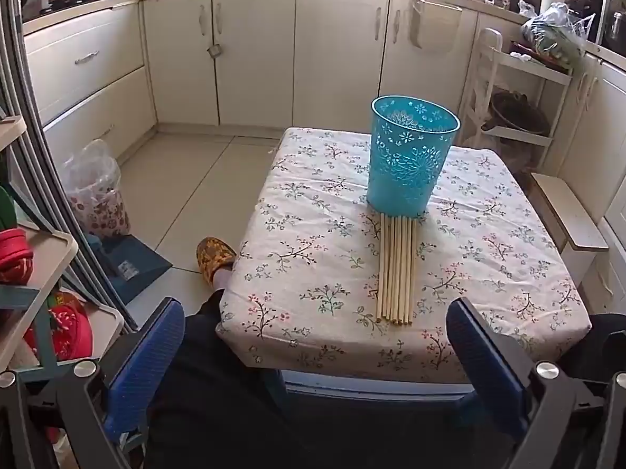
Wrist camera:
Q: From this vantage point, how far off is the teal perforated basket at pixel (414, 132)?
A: From the viewpoint of this photo, the teal perforated basket at pixel (414, 132) is 39.0 centimetres away.
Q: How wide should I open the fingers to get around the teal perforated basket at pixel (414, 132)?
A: The teal perforated basket at pixel (414, 132) is approximately 10.9 centimetres in width.
